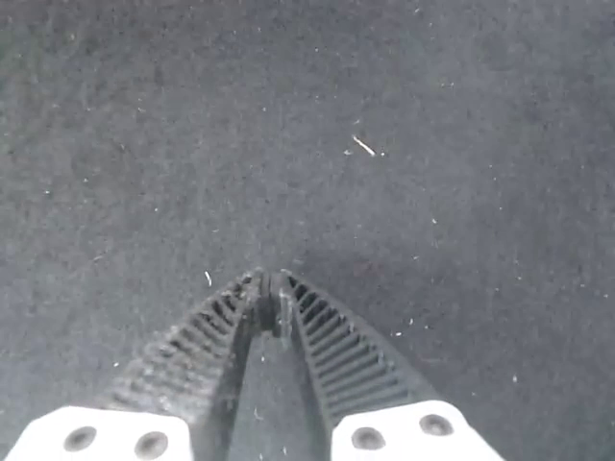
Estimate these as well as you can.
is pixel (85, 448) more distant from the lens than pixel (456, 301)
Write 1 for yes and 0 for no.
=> 0
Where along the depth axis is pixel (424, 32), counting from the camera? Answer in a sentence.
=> Measured from the camera, pixel (424, 32) is 145 millimetres away.
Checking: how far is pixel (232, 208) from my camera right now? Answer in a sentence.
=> Pixel (232, 208) is at a depth of 139 millimetres.
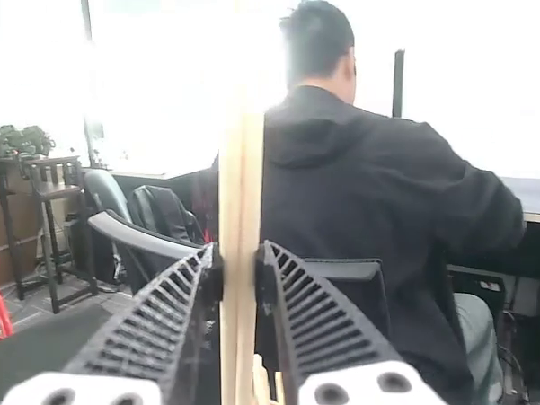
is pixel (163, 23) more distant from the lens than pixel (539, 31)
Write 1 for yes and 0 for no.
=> 1
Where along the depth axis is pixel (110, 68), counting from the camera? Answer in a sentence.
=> Measured from the camera, pixel (110, 68) is 2277 millimetres away.
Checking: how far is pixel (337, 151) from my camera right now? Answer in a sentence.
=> Pixel (337, 151) is at a depth of 554 millimetres.
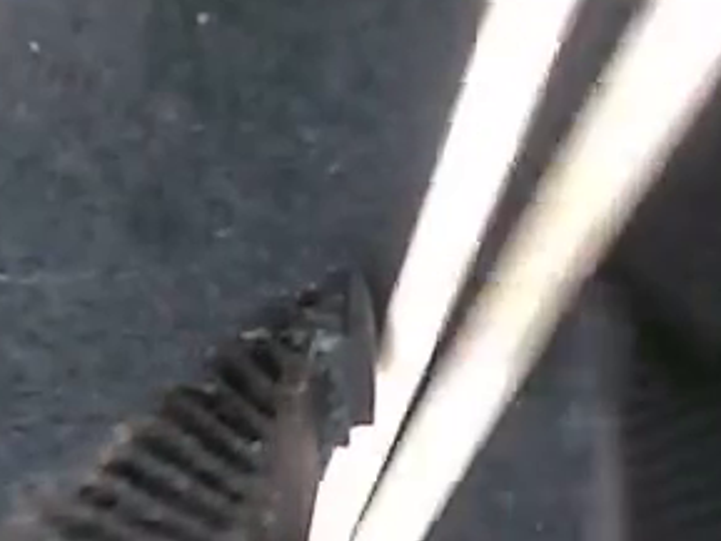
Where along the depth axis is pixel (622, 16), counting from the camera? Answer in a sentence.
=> Measured from the camera, pixel (622, 16) is 101 millimetres away.
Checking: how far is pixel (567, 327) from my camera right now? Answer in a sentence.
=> Pixel (567, 327) is at a depth of 122 millimetres.
